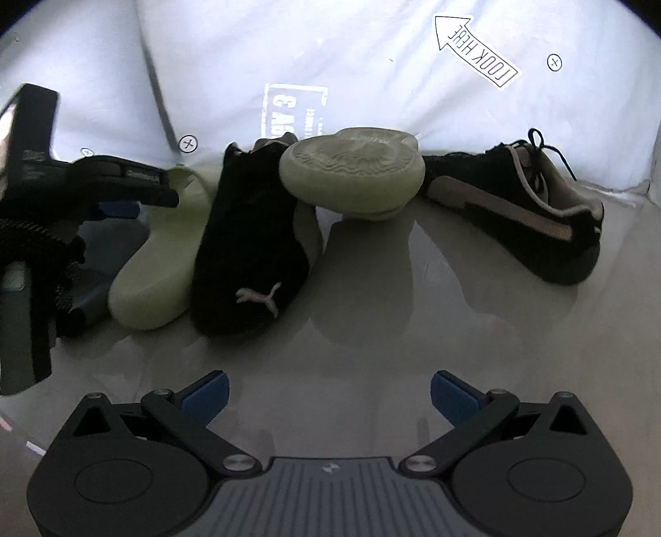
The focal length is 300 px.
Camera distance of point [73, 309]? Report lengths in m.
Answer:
0.221
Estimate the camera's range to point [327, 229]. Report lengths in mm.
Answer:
304
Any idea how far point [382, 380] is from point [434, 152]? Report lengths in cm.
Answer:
33.7
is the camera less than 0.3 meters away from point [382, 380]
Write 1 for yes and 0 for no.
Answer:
1
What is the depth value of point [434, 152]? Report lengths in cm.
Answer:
37.9
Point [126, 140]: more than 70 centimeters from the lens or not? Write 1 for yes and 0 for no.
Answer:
0
